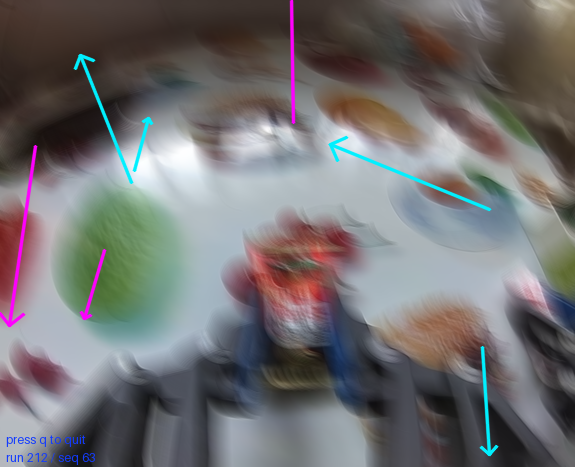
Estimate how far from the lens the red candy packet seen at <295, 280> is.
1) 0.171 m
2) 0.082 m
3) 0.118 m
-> 3
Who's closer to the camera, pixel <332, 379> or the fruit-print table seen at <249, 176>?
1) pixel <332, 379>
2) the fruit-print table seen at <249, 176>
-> 1
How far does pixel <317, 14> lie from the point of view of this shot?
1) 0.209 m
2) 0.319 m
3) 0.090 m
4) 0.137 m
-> 2
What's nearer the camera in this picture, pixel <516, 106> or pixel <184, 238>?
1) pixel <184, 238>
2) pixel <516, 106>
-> 1
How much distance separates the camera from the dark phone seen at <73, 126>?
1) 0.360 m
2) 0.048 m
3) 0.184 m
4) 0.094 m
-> 3
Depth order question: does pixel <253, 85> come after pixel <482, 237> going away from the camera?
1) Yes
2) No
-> 1
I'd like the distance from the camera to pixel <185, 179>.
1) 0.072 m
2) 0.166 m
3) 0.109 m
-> 2
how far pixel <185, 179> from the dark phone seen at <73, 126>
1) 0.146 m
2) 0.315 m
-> 1
